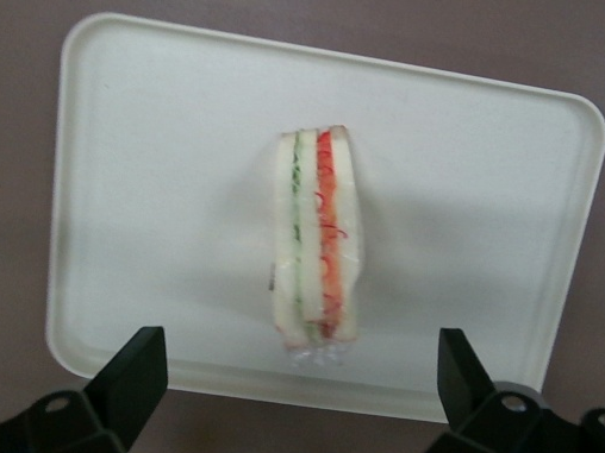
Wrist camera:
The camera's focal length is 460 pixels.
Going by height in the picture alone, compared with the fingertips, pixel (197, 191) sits higher.
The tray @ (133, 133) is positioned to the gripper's left.
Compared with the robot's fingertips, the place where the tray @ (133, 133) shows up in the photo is higher.
